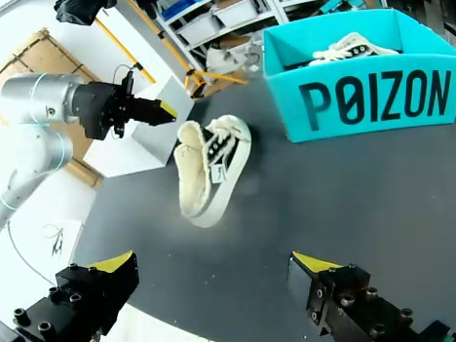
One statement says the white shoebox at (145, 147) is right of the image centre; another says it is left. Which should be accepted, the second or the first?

the second

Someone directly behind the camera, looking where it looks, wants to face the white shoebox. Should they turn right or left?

left

